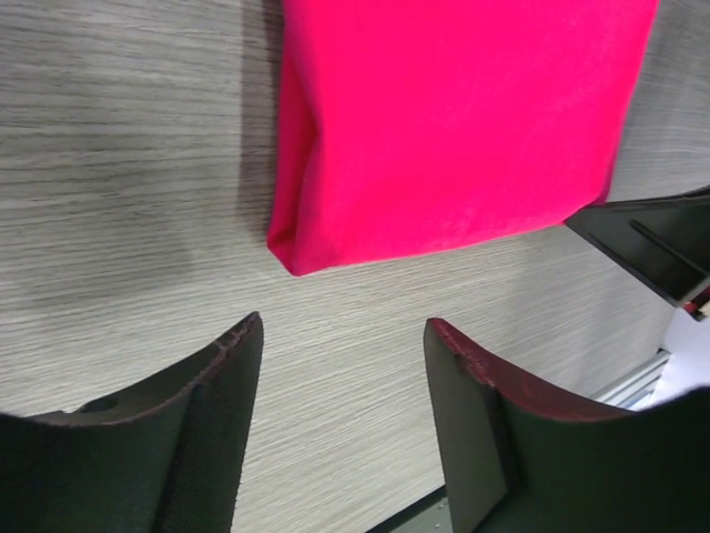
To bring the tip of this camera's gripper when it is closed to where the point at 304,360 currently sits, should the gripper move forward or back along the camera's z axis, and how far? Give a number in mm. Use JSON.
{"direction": "forward", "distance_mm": 65}

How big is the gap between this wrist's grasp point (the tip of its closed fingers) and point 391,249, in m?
0.05

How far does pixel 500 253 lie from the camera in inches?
10.99

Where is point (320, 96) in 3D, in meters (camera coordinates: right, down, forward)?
(-0.012, -0.059, 0.148)

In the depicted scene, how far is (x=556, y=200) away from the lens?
0.815ft

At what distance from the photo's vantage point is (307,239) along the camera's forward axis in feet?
0.53

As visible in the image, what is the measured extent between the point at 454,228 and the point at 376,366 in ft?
0.31

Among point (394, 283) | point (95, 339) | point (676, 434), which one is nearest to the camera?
point (676, 434)

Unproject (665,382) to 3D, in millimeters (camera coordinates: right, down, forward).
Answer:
(490, 180, 683)

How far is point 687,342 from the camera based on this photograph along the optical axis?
633 millimetres

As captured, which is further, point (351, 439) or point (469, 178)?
point (351, 439)

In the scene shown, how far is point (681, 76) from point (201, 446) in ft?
1.36

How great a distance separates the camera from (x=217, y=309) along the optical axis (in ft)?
0.57

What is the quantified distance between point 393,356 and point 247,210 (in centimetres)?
13.2

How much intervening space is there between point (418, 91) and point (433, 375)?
10.9cm

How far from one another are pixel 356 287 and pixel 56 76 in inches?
5.59

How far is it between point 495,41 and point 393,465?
268mm

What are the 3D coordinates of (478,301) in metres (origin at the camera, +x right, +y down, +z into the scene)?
(0.081, 0.021, 0.286)

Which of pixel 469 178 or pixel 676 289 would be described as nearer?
pixel 469 178

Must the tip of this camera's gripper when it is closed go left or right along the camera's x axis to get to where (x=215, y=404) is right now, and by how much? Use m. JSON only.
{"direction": "left", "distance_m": 0.026}

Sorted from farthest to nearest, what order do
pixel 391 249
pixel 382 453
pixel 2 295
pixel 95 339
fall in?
pixel 382 453 > pixel 391 249 > pixel 95 339 > pixel 2 295

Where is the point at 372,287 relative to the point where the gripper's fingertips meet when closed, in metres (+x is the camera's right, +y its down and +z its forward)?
(0.012, -0.009, 0.073)

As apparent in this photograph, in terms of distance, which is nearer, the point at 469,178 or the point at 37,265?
the point at 37,265

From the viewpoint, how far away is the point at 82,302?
0.14m

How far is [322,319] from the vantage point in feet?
0.69

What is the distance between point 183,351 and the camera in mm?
173

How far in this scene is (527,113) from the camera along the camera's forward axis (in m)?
0.21
